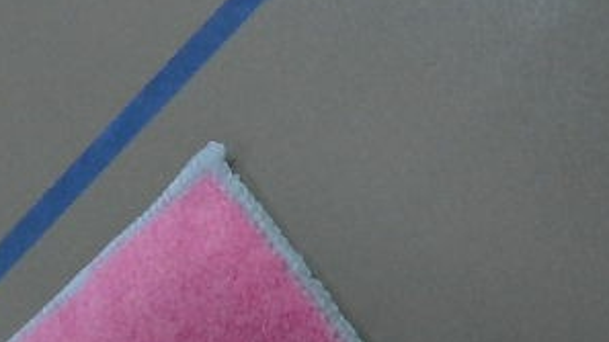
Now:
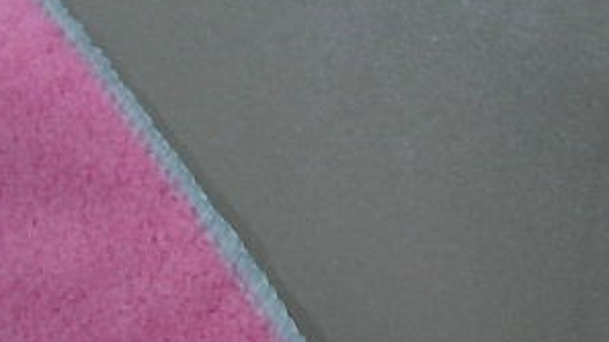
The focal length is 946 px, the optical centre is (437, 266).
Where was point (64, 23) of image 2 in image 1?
[287, 256]
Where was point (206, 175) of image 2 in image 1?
out of view
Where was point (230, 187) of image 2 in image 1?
out of view
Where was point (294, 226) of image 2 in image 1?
out of view
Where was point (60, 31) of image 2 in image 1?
[284, 265]
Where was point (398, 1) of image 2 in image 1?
[600, 264]
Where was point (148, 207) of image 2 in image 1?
out of view
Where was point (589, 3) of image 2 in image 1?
out of view
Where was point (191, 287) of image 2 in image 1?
out of view
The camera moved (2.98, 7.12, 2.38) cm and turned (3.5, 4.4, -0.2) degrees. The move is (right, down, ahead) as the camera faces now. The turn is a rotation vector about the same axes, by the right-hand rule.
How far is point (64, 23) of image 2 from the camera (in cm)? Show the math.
In image 1: (287, 256)
Lens distortion: small
Without the rotation = (287, 256) rotated by (-3.5, -4.4, 0.2) degrees = (211, 313)
Shift in y = 313 - 23 = 290 px
Pixels from centre = 313 - 266 = 47 px
Depth = (focal length · move down - pixels from centre · move ahead) / shift = (946 · 7.12 - 47 · 2.38) / 290 = (6735.52 - 111.86) / 290 = 6623.66 / 290 = 22.8 cm
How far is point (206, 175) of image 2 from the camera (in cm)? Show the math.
In image 1: out of view, so can't triangulate
Depth ≈ 20.8 cm
